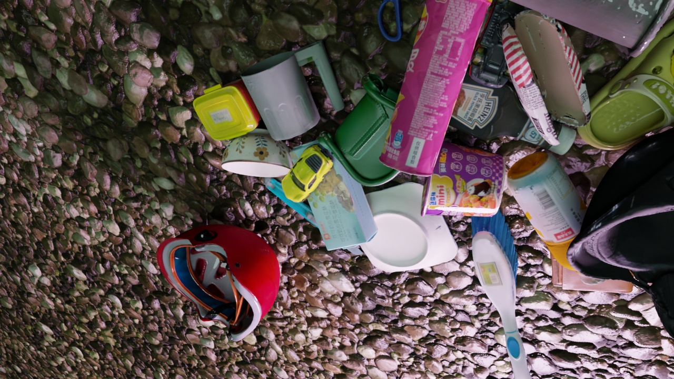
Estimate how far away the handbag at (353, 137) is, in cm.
66.4
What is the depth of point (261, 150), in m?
0.733
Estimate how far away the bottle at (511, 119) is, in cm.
61.7
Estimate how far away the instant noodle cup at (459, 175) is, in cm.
65.7
